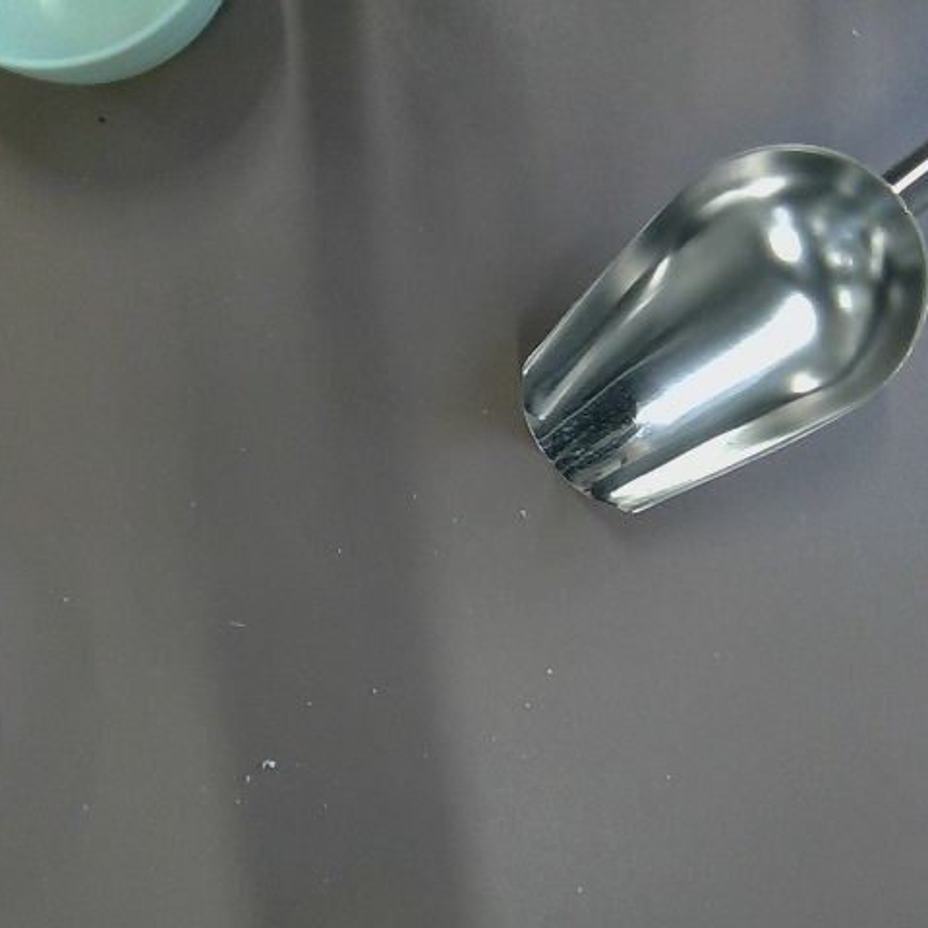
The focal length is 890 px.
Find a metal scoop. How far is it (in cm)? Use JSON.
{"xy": [729, 318], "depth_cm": 32.2}
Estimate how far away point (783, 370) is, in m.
0.321
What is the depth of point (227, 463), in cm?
36.3
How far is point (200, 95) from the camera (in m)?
0.364
